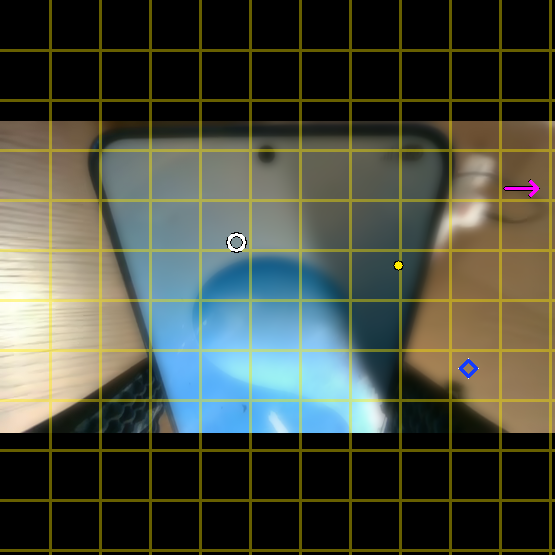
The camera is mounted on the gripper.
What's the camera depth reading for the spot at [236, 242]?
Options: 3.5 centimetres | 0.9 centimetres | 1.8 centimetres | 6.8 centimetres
6.8 centimetres
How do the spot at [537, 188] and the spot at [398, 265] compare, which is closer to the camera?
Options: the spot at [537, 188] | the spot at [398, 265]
the spot at [398, 265]
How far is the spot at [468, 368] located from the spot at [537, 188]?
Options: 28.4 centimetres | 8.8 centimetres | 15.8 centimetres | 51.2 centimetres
51.2 centimetres
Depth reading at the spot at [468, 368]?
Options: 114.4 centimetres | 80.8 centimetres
80.8 centimetres
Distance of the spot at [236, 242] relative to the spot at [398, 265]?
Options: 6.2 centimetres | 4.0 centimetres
4.0 centimetres
